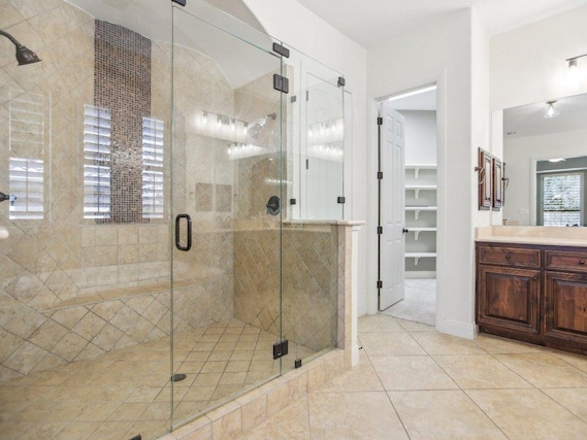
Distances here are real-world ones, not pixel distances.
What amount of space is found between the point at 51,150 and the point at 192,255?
4.20 feet

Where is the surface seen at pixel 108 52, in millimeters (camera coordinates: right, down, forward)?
(-1536, -1404, 2707)

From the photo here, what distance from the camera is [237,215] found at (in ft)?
8.77

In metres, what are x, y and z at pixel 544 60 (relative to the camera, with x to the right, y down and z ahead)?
(2.37, -1.51, 2.88)

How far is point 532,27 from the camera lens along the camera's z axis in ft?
9.58

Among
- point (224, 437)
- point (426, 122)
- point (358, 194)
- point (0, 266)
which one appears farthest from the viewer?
point (426, 122)

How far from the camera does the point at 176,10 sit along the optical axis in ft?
5.82

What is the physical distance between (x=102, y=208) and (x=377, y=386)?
8.24ft

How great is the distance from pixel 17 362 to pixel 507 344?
12.2 ft

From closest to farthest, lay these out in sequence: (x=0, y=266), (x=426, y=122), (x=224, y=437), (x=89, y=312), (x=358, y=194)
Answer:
1. (x=224, y=437)
2. (x=0, y=266)
3. (x=89, y=312)
4. (x=358, y=194)
5. (x=426, y=122)

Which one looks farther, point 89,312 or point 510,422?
point 89,312

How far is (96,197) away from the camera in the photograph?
8.71 feet

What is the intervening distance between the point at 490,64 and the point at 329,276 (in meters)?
2.84

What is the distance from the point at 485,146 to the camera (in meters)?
3.10

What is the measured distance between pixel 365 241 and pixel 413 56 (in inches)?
80.4

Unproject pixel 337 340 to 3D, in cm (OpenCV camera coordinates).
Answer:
(33, 89, 232)

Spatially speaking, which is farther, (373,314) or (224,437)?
(373,314)

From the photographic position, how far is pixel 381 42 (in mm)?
3503

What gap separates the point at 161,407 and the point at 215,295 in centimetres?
107

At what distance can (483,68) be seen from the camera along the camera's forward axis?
3.08m

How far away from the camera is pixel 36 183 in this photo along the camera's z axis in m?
2.37

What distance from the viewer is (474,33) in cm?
287

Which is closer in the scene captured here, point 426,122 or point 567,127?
point 567,127
